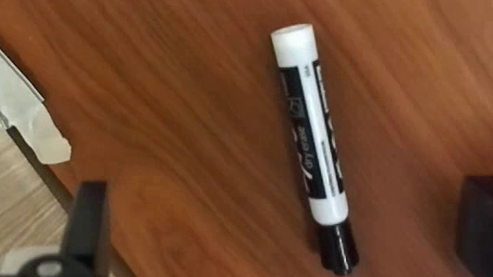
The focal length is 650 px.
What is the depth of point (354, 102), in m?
0.304
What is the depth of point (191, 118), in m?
0.323
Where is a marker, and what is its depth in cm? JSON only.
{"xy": [293, 40], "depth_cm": 28.5}
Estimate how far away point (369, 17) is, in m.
0.292
